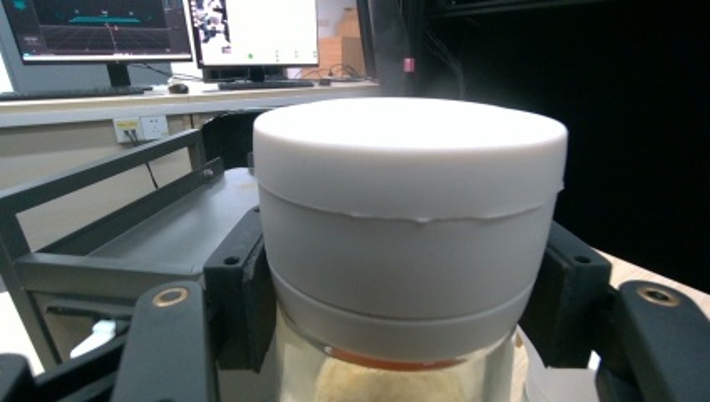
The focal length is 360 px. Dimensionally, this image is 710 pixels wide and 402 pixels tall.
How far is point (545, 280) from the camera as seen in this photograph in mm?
78

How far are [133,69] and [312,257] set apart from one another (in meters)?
2.007

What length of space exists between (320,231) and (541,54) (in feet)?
4.979

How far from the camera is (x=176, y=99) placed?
4.638 feet

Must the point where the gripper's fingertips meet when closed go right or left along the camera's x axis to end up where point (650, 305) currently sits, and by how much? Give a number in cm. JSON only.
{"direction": "right", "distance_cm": 4.2}

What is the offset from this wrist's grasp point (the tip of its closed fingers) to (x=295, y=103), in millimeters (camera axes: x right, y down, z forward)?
(-286, -468, 1580)

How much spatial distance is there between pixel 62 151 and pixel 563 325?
1.592 m

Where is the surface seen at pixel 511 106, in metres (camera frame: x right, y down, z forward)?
(0.621, -0.380, 1.439)

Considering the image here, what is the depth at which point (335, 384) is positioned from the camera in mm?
71

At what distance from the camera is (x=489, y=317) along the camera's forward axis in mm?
65

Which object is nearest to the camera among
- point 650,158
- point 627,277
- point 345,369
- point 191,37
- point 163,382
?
point 163,382

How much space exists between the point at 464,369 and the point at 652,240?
1443 mm

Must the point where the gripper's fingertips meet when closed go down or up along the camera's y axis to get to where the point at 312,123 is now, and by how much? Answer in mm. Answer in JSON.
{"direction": "up", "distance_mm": 22}

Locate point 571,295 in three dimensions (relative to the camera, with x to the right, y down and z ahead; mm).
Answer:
(43, 19, 72)

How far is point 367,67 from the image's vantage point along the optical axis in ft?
6.355

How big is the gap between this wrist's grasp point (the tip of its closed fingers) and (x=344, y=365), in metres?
0.052

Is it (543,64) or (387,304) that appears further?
(543,64)

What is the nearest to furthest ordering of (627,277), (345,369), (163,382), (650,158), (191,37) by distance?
(163,382)
(345,369)
(627,277)
(650,158)
(191,37)

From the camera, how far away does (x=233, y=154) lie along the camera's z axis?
953 millimetres

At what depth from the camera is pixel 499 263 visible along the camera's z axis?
61 millimetres

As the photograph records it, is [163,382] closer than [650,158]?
Yes

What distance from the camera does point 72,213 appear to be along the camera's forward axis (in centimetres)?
132.0

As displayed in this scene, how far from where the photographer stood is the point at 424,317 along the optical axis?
61mm

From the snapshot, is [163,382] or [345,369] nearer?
[163,382]

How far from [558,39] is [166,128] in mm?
1466

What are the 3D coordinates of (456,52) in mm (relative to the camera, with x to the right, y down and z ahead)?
(436, -643, 1561)

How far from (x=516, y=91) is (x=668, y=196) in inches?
24.15
